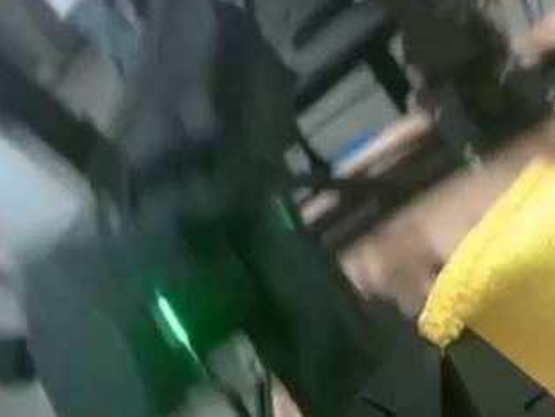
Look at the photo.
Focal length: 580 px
Comparing the point at (507, 170) and the point at (8, 198), the more distant object is the point at (8, 198).
Along the camera's viewing axis, the point at (413, 236) is 614 mm out.
The direct distance between the point at (413, 236) and the point at (72, 123) works out to 356 mm.
Of the point at (450, 346) and the point at (529, 118), the one sitting further away is the point at (529, 118).
In this image, the depth of the point at (72, 123) is roughly 585 mm.
The point at (532, 61) lies at roughly 661 mm from the camera.
Going straight from the point at (529, 118) to the point at (507, 170) covers 68 mm.
